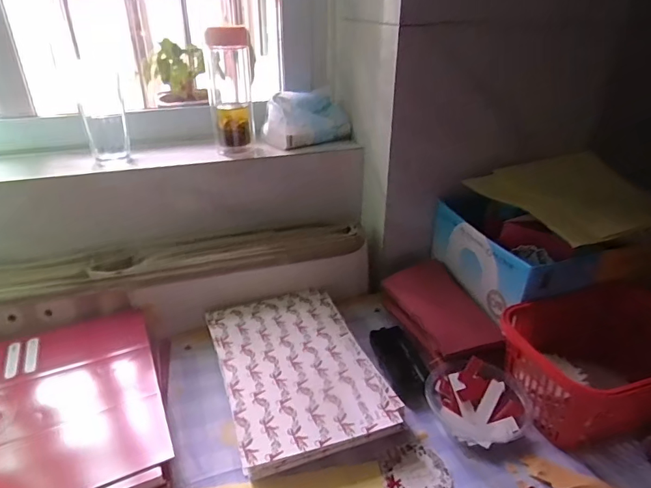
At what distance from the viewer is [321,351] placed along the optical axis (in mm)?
587

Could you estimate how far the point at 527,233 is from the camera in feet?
1.881

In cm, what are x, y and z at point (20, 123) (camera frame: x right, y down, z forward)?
(-50.3, -19.8, 74.5)

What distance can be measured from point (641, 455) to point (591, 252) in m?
0.251

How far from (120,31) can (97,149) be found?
41.3 centimetres

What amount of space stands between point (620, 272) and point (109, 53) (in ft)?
3.322

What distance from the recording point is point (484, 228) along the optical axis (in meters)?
0.633

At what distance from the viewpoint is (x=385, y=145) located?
672 mm

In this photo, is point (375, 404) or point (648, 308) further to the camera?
point (648, 308)

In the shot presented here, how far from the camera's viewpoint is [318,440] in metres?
0.472

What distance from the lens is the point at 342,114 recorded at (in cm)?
76.2

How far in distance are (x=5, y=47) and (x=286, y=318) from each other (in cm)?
61.0

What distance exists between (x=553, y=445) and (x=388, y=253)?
0.352m

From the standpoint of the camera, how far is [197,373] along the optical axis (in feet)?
2.011

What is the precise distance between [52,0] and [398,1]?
0.717 metres

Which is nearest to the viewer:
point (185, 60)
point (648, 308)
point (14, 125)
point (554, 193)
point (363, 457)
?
point (363, 457)

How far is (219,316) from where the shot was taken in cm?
65.1

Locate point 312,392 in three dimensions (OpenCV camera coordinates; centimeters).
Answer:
(-1.5, 17.4, 53.1)

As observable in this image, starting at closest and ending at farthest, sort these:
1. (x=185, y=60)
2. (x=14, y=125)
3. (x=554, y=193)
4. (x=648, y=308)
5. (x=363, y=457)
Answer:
(x=363, y=457)
(x=648, y=308)
(x=554, y=193)
(x=14, y=125)
(x=185, y=60)

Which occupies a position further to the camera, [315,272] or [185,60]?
[185,60]

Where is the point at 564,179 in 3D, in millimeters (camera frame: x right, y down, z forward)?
(343, -92, 646)

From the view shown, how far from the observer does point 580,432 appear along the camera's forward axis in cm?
51.4

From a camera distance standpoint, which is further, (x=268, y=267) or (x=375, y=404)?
(x=268, y=267)
